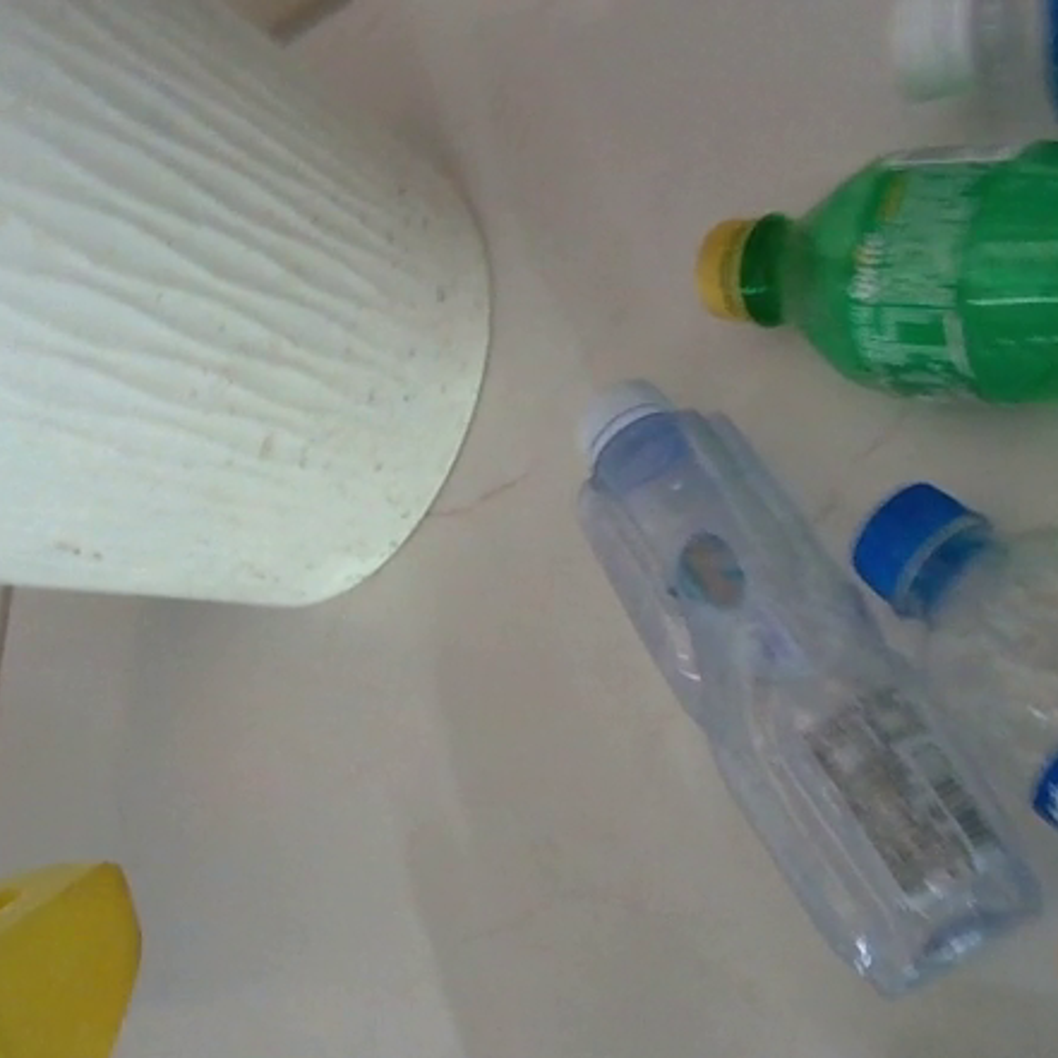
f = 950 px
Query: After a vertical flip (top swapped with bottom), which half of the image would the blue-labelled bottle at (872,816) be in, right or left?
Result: right
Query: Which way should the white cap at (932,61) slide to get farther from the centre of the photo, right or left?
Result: right
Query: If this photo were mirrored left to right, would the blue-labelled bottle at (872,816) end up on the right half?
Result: no
